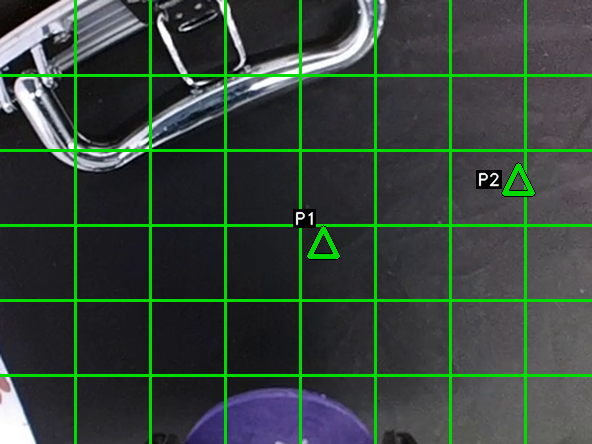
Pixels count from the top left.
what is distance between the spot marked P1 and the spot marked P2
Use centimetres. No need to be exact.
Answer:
6 cm
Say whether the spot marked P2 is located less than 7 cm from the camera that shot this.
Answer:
no
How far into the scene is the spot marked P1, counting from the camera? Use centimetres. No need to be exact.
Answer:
13 cm
